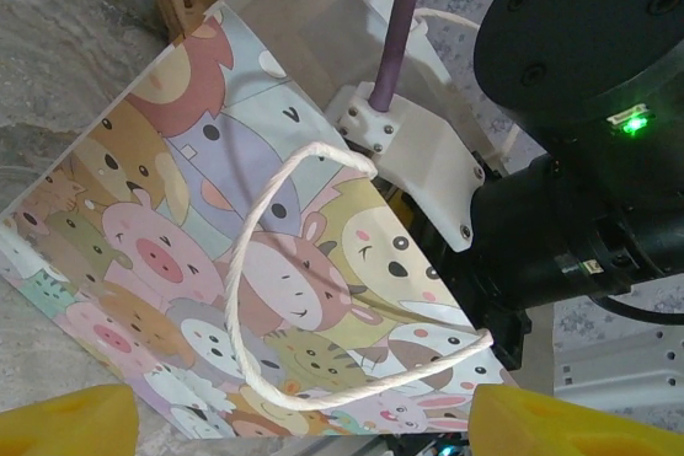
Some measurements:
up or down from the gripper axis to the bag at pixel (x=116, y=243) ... Down.
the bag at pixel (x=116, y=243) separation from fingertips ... 17 centimetres.
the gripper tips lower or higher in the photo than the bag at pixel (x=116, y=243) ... Lower.
